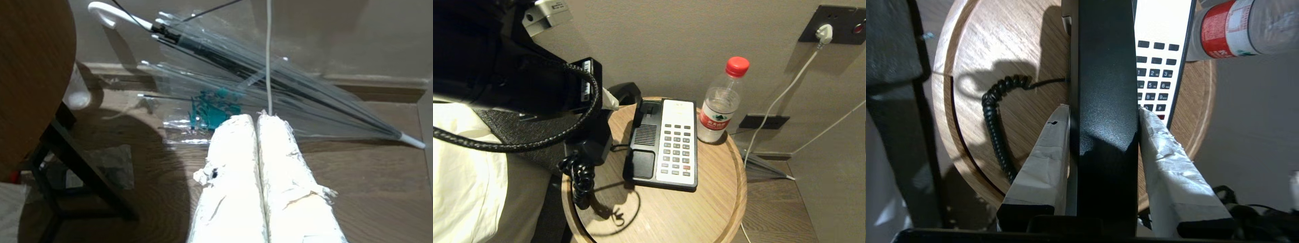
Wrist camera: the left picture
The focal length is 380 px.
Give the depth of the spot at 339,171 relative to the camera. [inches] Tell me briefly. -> The spot at 339,171 sits 31.0 in from the camera.
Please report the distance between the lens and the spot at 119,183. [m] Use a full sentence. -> The z-distance from the camera to the spot at 119,183 is 0.773 m.
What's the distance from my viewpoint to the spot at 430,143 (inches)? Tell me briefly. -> The spot at 430,143 sits 30.6 in from the camera.
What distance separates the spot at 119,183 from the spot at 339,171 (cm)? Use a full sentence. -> The segment joining the spot at 119,183 and the spot at 339,171 has a length of 46.5 cm.
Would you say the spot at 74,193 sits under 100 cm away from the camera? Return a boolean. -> true
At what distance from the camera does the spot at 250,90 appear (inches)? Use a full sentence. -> Measured from the camera, the spot at 250,90 is 28.4 in away.
